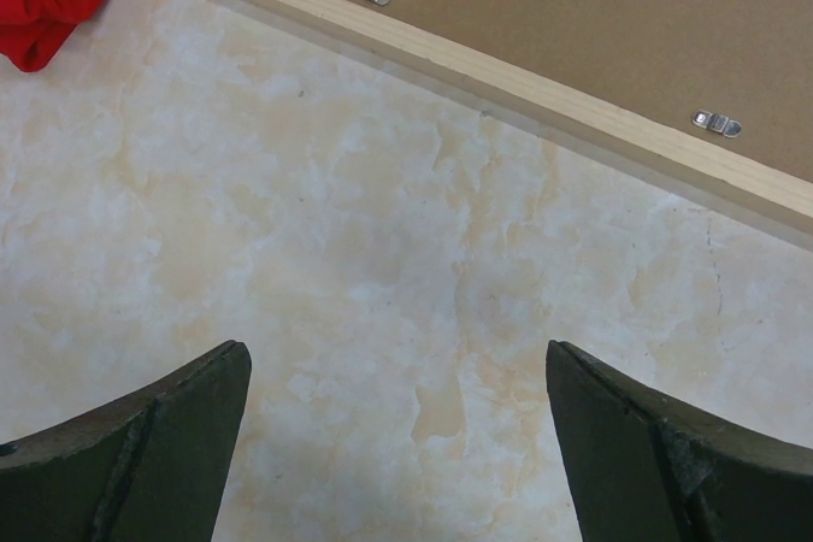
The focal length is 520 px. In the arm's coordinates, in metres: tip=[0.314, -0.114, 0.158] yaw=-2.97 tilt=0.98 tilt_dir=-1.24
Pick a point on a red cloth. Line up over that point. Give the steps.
Red cloth: at (28, 27)
Spot straight below the gripper: (454, 347)
Offset right in the image ≈ -0.253 m
Offset up in the image ≈ 0.192 m
Image right, in the arm's axes = (cos(yaw), sin(yaw)) = (cos(-2.97), sin(-2.97)) = (-0.985, -0.171)
Image up, in the arm's axes = (-sin(yaw), cos(yaw)) = (0.171, -0.985)
Move = offset right × image right + offset up × image up = -0.253 × (-0.985, -0.171) + 0.192 × (0.171, -0.985) = (0.282, -0.146) m
Goal = tip + move = (0.314, -0.114) + (0.282, -0.146) = (0.596, -0.260) m
Distance to move = √(0.282² + (-0.146)²) = 0.318 m
Lined up before moving (within 0.02 m)? 0.318 ≥ 0.02, so no
